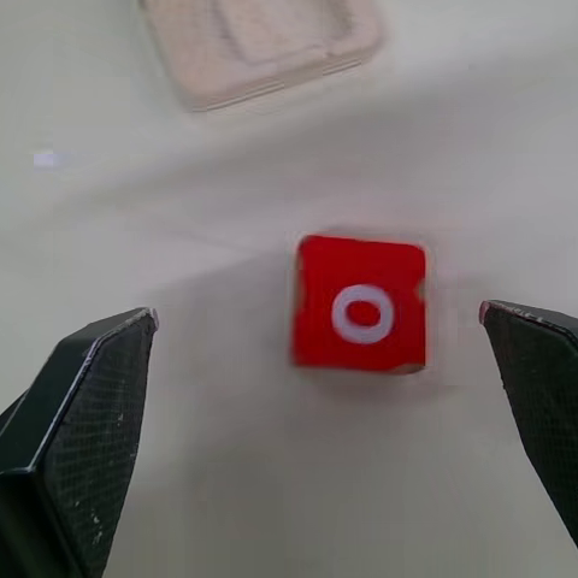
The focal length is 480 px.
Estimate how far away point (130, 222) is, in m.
0.115
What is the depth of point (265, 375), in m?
0.104
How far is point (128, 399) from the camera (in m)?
0.081
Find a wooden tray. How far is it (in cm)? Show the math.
Pixel: (260, 42)
Opposite edges: (160, 55), (372, 55)
Apparent size = 372 - 160 = 212 px
Real size ≈ 5.6 cm
Depth = focal length * real size / apparent size = 480 * 5.6 / 212 = 12.7 cm
